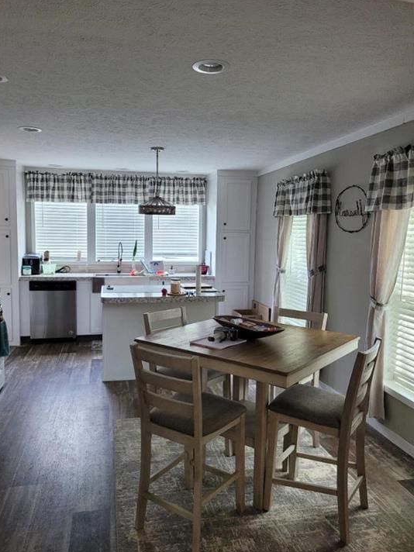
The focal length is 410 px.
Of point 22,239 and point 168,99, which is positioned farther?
point 22,239

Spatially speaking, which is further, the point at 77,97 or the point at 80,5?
the point at 77,97

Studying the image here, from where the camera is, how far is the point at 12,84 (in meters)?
2.49

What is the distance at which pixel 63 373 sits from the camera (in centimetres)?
454

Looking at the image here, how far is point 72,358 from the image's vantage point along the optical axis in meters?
5.07

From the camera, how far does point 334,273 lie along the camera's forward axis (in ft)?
12.9

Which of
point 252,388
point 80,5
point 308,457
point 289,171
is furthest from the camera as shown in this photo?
point 289,171

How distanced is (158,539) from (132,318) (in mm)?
2429

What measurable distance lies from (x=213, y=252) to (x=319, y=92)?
376 cm

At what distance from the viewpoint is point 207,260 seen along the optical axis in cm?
656

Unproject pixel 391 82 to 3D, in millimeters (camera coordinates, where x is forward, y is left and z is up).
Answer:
(2405, -1079, 1134)

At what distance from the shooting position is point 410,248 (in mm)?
3070

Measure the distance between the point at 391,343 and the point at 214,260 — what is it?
3265 mm

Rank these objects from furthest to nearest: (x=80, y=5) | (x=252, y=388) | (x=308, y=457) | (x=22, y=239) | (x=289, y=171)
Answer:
(x=22, y=239)
(x=289, y=171)
(x=252, y=388)
(x=308, y=457)
(x=80, y=5)

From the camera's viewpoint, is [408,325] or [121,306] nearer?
[408,325]

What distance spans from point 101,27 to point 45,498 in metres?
2.53

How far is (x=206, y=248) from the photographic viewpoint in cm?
667

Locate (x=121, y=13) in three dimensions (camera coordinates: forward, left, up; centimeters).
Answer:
(167, 35, 108)

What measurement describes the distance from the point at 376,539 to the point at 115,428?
197 cm

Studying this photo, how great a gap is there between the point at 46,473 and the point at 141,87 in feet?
8.30

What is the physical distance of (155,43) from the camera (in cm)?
194

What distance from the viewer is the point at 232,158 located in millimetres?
4955

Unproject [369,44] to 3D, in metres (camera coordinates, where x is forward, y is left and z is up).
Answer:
(1.91, -0.76, 1.08)
